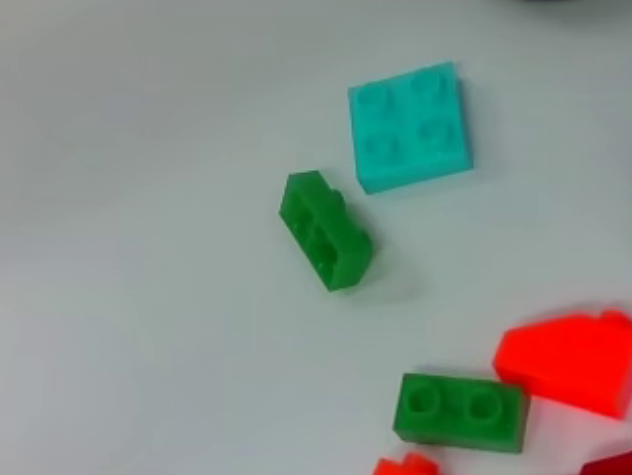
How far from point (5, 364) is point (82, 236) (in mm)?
45

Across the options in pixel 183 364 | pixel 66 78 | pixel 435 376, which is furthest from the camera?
pixel 66 78

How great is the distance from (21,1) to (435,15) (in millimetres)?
153

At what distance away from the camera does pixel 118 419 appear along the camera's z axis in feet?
1.143

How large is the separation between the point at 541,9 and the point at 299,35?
3.00 inches

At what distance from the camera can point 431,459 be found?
1.016ft

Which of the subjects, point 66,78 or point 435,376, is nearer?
point 435,376

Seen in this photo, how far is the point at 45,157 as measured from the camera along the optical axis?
40.2 cm

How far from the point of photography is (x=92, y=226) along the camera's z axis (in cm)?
38.3

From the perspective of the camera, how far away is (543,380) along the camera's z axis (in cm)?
29.5

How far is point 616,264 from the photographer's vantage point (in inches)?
12.41

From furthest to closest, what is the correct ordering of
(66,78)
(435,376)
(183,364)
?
(66,78) → (183,364) → (435,376)

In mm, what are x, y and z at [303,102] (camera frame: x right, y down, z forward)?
(-4, -41, 375)

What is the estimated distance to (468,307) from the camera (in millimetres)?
325

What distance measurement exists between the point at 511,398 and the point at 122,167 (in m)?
0.153

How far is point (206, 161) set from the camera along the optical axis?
14.90 inches

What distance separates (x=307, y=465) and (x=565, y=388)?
0.237ft

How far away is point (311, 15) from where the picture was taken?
0.389 metres

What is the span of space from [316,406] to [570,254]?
0.079 m

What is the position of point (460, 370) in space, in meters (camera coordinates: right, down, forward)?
(0.038, 0.035, 0.318)

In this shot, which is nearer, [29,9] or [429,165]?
[429,165]

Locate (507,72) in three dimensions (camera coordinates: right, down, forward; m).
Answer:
(0.055, -0.048, 0.354)
